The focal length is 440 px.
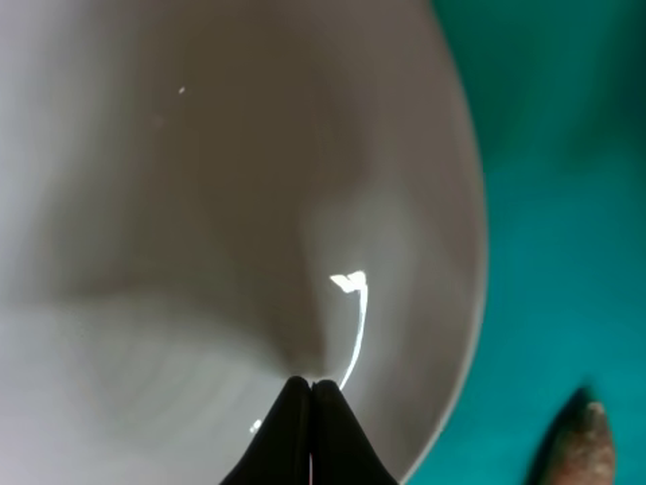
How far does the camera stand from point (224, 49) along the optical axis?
0.255 feet

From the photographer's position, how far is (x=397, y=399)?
107 millimetres

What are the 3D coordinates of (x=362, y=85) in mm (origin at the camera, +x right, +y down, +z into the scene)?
(7, -29, 80)

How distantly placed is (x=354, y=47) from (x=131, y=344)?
0.083 m

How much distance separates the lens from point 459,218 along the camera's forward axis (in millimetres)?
88

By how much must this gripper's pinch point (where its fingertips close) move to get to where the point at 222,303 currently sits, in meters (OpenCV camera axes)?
(-0.020, -0.020, 0.004)

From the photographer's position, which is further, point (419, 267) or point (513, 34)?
point (419, 267)

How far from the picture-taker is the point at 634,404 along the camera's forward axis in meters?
0.114

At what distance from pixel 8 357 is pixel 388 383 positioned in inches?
3.63

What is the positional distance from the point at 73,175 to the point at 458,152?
7.7 centimetres

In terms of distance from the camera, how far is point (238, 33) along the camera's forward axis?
7.7 cm

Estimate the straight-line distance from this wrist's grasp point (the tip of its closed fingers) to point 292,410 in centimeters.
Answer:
2.0

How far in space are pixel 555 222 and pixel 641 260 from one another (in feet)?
0.074

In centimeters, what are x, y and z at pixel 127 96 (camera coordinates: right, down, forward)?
(-3.7, -2.8, 8.1)

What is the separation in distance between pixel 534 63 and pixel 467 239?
0.112 ft

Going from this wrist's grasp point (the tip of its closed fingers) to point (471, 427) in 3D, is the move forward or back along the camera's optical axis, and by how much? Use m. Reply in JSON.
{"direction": "forward", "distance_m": 0.022}

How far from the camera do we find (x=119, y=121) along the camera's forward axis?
8.3 centimetres

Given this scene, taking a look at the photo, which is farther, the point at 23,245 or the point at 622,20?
the point at 23,245

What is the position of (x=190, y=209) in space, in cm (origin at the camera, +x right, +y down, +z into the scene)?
(-2.8, -0.7, 9.1)

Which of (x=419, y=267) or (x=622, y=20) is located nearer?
(x=622, y=20)

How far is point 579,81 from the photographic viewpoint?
3.01 inches

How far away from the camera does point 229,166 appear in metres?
0.087

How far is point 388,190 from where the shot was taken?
0.088 m

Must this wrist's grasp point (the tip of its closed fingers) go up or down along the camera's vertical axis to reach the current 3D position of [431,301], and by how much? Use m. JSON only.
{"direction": "up", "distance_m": 0.021}

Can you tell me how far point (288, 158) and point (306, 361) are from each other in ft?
0.159
